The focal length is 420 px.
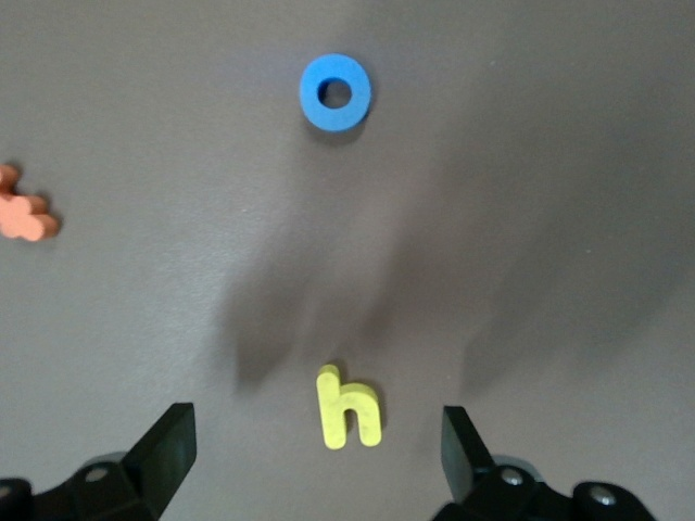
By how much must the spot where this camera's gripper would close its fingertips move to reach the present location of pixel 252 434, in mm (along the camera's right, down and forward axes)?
(-30, 13, 12)

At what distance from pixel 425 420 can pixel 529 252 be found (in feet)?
0.258

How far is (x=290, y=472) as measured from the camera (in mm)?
178

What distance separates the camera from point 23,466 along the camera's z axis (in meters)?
0.184

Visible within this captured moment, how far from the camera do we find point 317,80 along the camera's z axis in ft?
0.465

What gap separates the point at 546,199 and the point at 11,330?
0.218 meters

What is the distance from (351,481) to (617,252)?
140 mm

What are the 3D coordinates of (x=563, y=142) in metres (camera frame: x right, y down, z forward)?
(0.076, -0.043, 0.148)

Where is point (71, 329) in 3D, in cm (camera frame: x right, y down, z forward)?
(-11.4, 2.7, 17.0)

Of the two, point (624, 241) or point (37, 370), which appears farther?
point (37, 370)

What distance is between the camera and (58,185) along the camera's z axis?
15.9 cm

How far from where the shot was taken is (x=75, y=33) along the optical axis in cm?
14.9

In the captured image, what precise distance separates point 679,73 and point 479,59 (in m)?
0.068

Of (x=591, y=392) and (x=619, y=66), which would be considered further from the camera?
(x=591, y=392)

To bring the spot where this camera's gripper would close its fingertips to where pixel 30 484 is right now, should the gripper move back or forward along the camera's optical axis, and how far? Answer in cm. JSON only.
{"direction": "forward", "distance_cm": 2.0}

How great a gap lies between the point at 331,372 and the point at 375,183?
74 millimetres

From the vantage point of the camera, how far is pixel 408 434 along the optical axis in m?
0.172

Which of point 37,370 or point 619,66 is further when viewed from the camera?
point 37,370

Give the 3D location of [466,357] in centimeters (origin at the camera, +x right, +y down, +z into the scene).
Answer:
(4.6, 3.8, 16.5)

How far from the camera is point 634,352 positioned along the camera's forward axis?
162mm

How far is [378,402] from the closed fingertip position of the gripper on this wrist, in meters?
0.023

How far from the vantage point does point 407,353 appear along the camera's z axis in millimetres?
166

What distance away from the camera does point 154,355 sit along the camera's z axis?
17.0cm

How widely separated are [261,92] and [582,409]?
6.85 inches

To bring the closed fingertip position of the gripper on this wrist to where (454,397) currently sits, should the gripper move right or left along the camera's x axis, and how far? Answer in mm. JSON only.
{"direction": "right", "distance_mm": 53}
